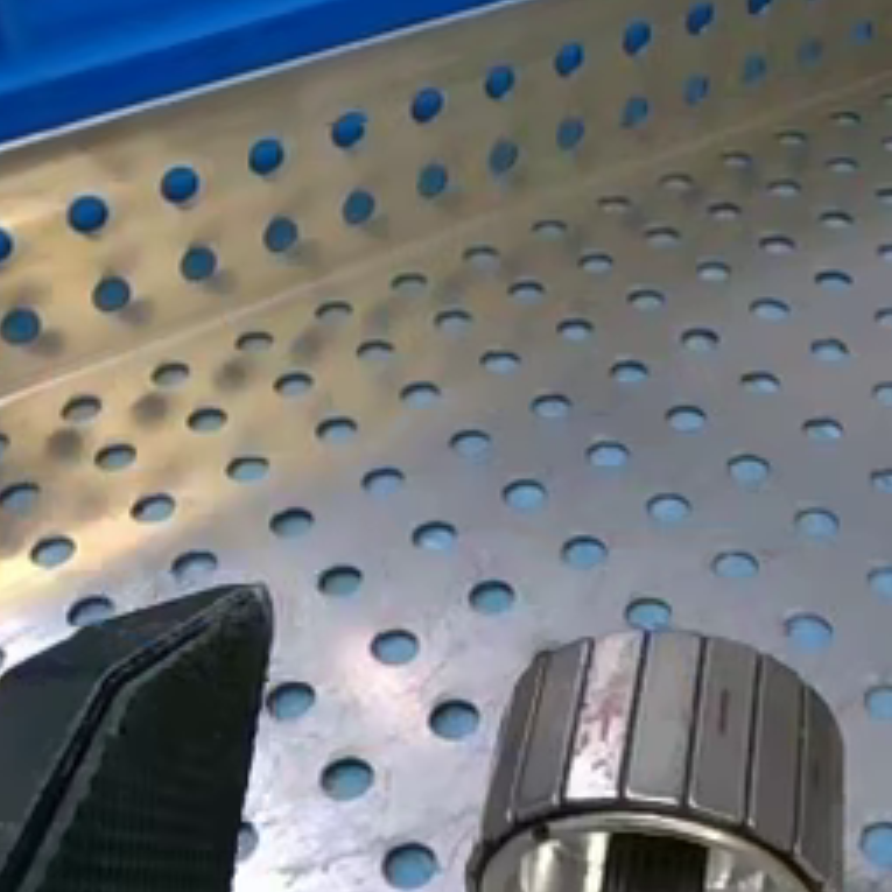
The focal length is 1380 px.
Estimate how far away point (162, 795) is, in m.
0.08
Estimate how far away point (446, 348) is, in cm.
22.7
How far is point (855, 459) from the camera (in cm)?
20.4
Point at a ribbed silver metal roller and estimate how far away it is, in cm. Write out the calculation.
Pixel: (624, 715)
Opposite edges: (484, 816), (841, 816)
Apparent size = 841 - 484 = 357 px
Actual size: about 3.3 cm
Distance = focal length * actual size / apparent size = 1380 * 3.3 / 357 = 12.8 cm
